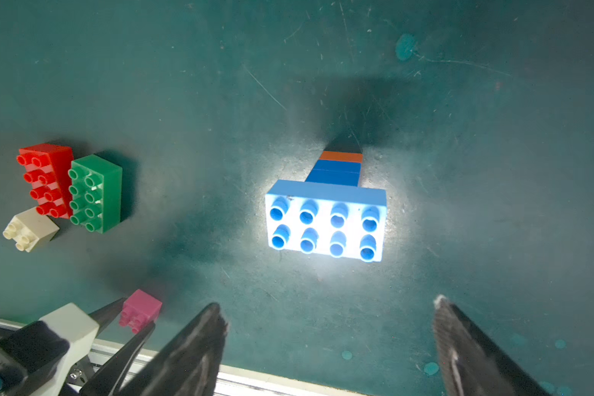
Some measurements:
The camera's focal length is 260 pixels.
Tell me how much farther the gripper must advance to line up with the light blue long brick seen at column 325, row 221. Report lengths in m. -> 0.045 m more.
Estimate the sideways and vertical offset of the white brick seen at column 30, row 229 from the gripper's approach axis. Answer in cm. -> It's 31.6 cm left and 8.6 cm down in the gripper's frame.
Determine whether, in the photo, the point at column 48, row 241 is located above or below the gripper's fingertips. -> In the photo, the point at column 48, row 241 is above the gripper's fingertips.
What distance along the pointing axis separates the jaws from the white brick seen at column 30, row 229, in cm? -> It's 15.9 cm.
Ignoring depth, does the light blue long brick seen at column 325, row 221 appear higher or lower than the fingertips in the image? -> The light blue long brick seen at column 325, row 221 is higher in the image.
